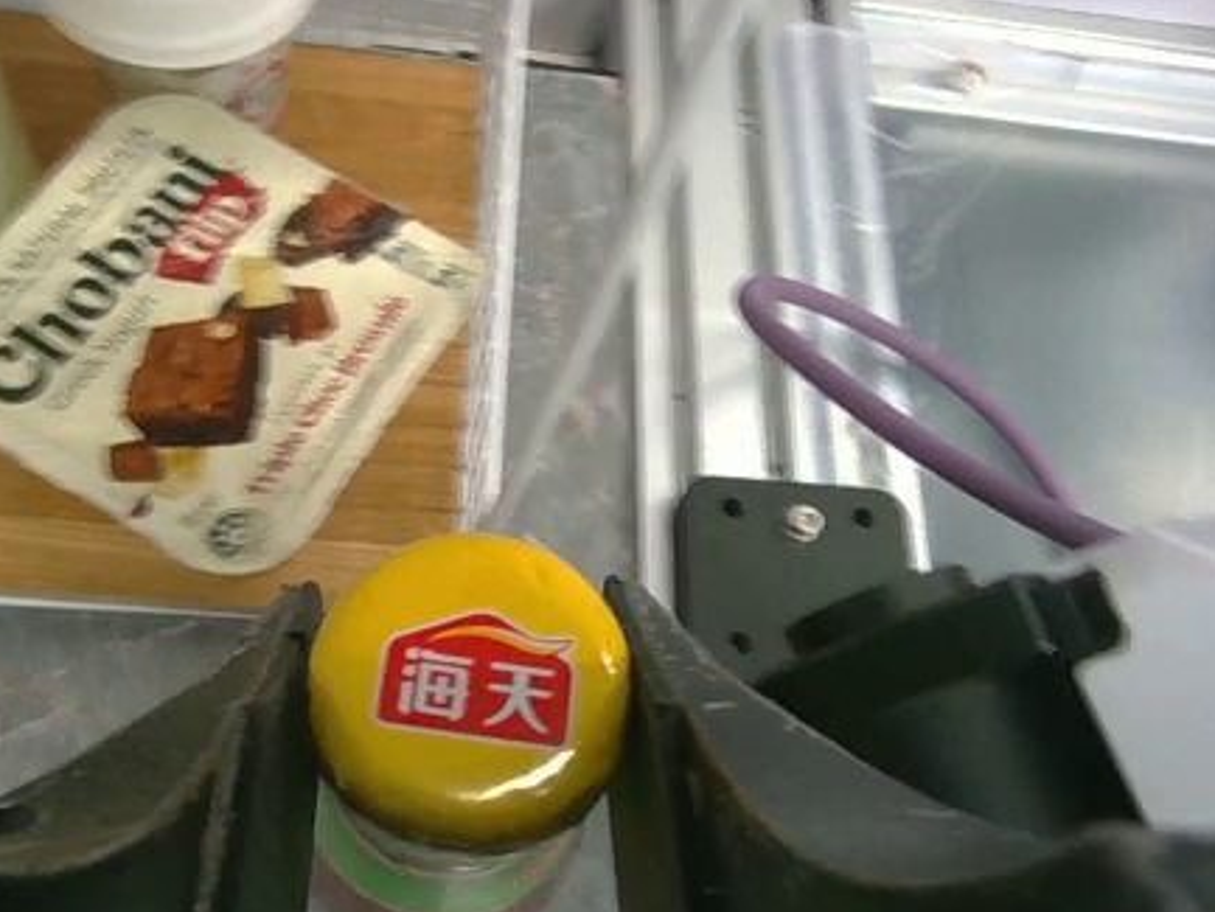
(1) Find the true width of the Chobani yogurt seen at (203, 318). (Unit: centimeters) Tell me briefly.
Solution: It measures about 11 centimeters.
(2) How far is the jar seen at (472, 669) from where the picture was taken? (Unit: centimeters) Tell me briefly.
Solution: It's 11 centimeters away.
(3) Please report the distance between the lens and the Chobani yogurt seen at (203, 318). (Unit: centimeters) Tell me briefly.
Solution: That's 27 centimeters.
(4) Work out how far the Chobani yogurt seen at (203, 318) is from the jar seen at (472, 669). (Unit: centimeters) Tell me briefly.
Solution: It's about 18 centimeters.
